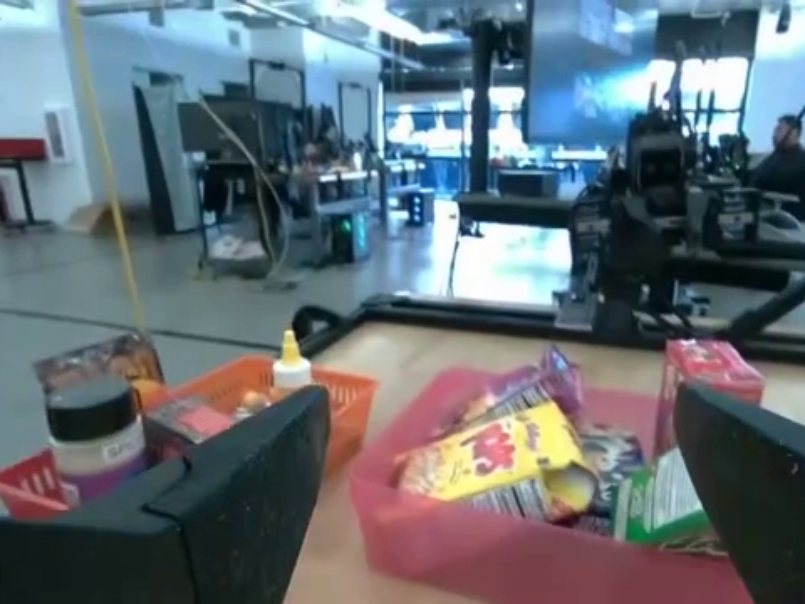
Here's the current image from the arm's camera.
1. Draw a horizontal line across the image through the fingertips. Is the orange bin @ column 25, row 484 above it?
no
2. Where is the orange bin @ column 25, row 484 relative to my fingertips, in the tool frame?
left by 28.5 centimetres, down by 17.1 centimetres, forward by 19.1 centimetres
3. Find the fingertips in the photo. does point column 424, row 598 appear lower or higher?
lower
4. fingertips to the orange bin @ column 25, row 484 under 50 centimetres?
yes
